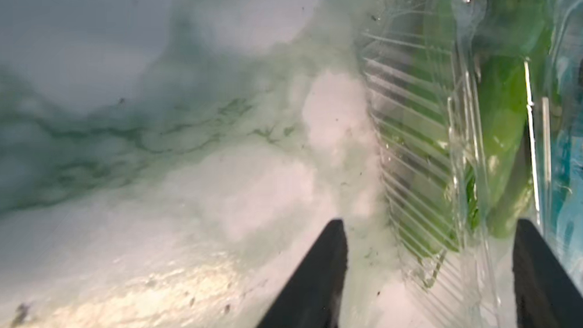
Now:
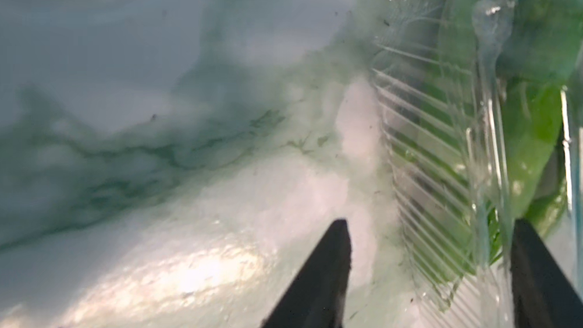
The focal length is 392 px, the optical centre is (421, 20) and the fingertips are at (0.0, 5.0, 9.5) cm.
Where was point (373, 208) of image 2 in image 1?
[339, 199]
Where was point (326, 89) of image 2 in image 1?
[293, 81]
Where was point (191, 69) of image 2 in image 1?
[160, 56]
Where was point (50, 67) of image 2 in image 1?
[22, 47]
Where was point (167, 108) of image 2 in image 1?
[135, 92]
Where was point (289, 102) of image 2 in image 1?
[256, 92]
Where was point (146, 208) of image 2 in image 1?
[112, 189]
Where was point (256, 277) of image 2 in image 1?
[221, 262]
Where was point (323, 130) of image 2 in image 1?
[290, 120]
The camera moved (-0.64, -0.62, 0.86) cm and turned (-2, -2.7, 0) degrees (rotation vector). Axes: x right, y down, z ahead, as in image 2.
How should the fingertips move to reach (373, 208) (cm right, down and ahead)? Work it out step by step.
Same point in image 1: (339, 199)
Lens distortion: small
Without the rotation = (339, 199) rotated by (2, 2.7, 0) degrees = (359, 181)
Shift in y = 181 - 208 = -27 px
Pixels from centre = 181 - 20 = 161 px
Depth = (focal length * move down - pixels from centre * move ahead) / shift = (392 * (-0.62) - 161 * 0.86) / (-27) = (-243.04 - 138.46) / (-27) = -381.5 / (-27) = 14.1 cm
Right of the camera ≈ -1.8 cm
Down from the camera ≈ 6.3 cm
Offset = (right, down, depth) - fingertips = (-1.8, 6.3, 14.1) - (0.0, 5.0, 9.5) = (-1.8, 1.3, 4.6) cm
Would the fingertips close on that exact spot? no
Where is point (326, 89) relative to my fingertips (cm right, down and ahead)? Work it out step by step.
Same point in image 1: (293, 81)
Lens distortion: small
Without the rotation = (293, 81) rotated by (2, 2.7, 0) degrees = (314, 66)
Shift in y = 66 - 89 = -23 px
Pixels from centre = 66 - 20 = 46 px
Depth = (focal length * move down - pixels from centre * move ahead) / shift = (392 * (-0.62) - 46 * 0.86) / (-23) = (-243.04 - 39.56) / (-23) = -282.6 / (-23) = 12.3 cm
Right of the camera ≈ -3.0 cm
Down from the camera ≈ 2.0 cm
Offset = (right, down, depth) - fingertips = (-3.0, 2.0, 12.3) - (0.0, 5.0, 9.5) = (-3.0, -3.0, 2.8) cm
Would the fingertips close on that exact spot? no
